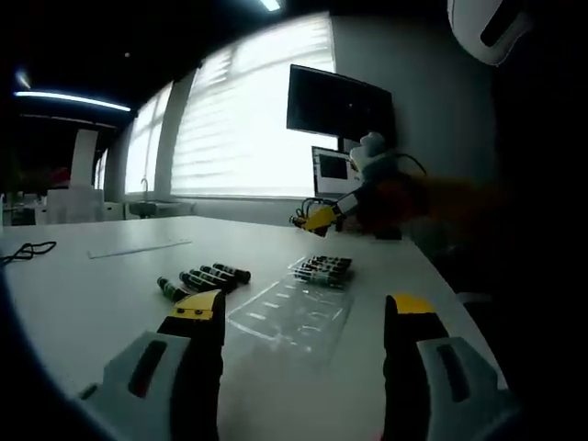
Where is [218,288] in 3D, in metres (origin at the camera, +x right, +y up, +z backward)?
(-0.098, -0.087, -0.210)

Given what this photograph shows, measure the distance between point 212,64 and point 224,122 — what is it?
1063mm

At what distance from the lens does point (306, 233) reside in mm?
685

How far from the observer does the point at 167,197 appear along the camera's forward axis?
1.779 metres

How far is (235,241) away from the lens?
51.8 centimetres

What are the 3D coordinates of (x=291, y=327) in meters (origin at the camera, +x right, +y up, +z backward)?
(-0.007, -0.106, -0.166)

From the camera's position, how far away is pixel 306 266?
297mm

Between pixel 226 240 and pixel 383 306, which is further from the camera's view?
pixel 226 240

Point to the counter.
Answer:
[92,285]

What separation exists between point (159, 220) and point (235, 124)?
0.995m

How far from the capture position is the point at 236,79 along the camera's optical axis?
1.423 metres

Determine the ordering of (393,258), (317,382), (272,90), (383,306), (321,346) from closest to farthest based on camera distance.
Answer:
1. (317,382)
2. (321,346)
3. (383,306)
4. (393,258)
5. (272,90)

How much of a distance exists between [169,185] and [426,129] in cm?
236.2

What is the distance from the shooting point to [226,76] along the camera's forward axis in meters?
1.478

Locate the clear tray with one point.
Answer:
(294, 312)

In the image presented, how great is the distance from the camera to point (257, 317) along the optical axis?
0.586 feet

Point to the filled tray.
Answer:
(322,269)

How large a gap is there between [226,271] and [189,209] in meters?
1.583

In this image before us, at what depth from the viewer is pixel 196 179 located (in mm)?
1577

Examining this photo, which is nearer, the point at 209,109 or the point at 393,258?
the point at 393,258
